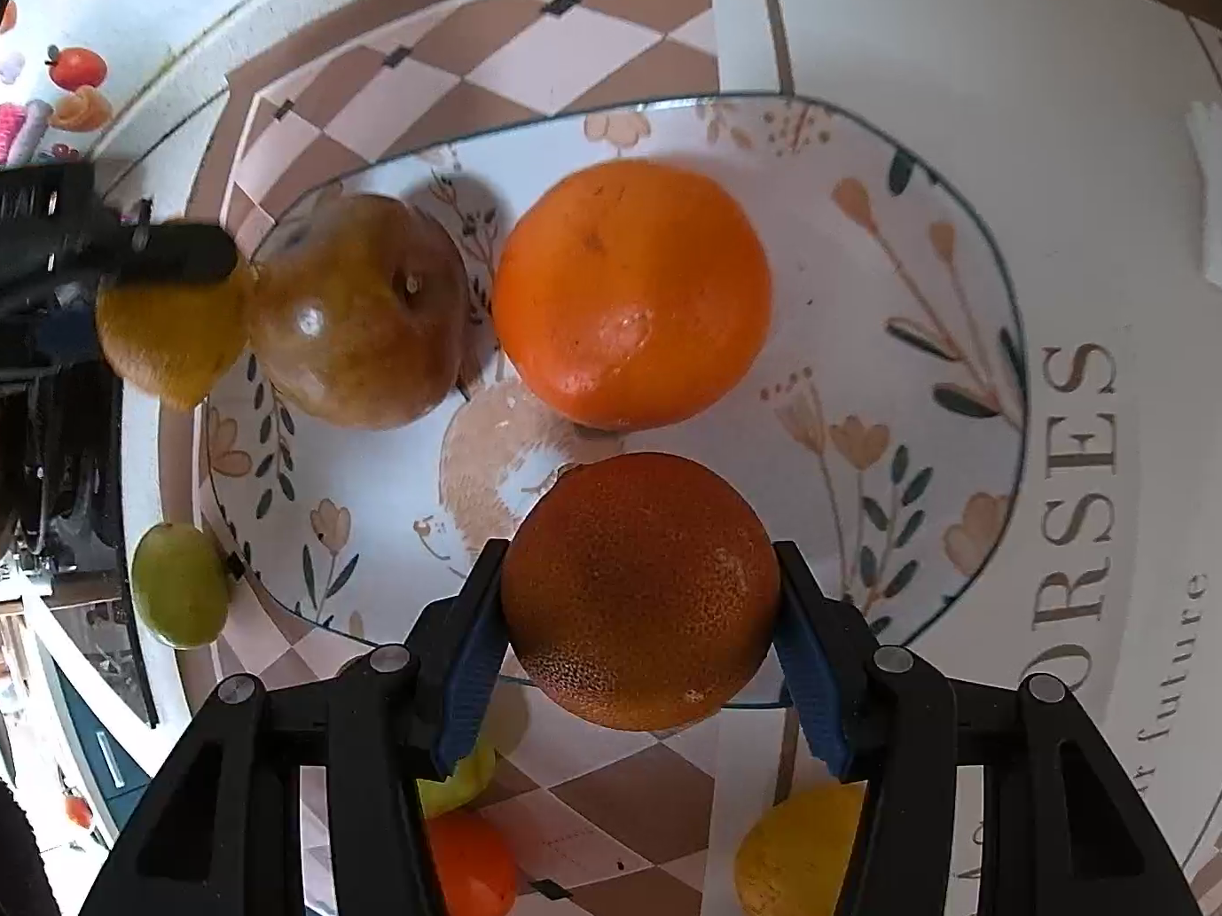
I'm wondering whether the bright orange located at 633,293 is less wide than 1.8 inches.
no

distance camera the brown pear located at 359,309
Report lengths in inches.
4 inches

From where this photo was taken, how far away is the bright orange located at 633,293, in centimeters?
10 centimeters

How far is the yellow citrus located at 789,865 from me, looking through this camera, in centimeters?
10 centimeters

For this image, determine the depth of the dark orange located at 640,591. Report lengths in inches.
3 inches

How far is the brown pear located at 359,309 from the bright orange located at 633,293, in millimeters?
62 millimeters

